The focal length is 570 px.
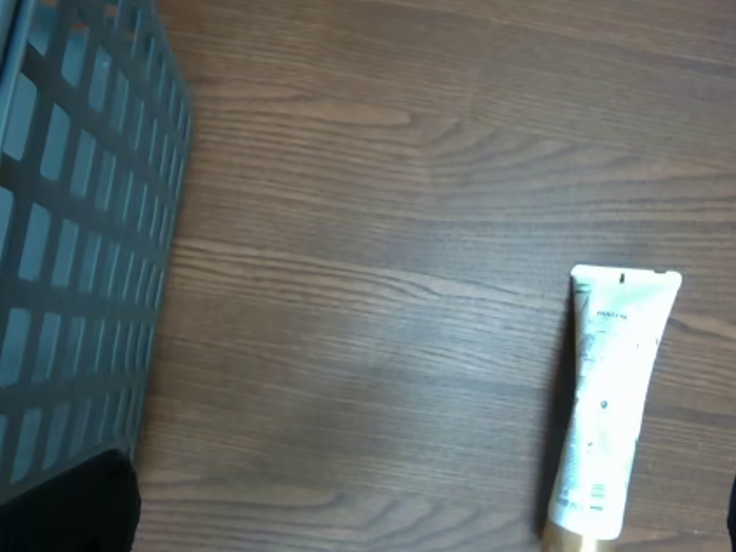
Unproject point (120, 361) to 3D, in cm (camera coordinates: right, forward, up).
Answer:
(-13.4, 32.2, -4.7)

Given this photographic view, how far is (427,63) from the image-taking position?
1.458 feet

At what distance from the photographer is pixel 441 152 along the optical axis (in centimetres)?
43.4

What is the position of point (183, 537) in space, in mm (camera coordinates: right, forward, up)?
(-126, 400, -180)

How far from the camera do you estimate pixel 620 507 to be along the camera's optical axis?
14.02 inches

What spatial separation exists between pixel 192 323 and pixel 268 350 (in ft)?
0.191

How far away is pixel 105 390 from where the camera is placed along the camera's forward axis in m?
0.301

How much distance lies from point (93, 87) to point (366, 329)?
237 millimetres

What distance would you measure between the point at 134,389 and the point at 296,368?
0.347ft

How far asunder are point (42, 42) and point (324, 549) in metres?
0.342

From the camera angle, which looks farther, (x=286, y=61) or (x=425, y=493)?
(x=286, y=61)

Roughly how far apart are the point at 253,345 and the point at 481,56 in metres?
0.284

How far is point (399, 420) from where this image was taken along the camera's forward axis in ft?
1.336

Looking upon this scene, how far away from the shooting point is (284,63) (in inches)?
17.54

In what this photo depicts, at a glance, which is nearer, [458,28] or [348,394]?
[348,394]

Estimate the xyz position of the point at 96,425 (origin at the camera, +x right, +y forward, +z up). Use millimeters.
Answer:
(-136, 298, -76)

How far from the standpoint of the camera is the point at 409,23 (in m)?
0.449

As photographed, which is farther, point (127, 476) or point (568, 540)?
point (568, 540)

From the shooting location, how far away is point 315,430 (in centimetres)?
40.7

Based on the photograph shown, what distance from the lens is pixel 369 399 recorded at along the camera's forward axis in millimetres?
409

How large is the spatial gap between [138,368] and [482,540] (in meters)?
0.261

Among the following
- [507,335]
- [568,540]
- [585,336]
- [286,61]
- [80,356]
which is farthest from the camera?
[286,61]

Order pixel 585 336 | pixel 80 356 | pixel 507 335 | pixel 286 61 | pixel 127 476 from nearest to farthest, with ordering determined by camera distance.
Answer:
1. pixel 127 476
2. pixel 80 356
3. pixel 585 336
4. pixel 507 335
5. pixel 286 61
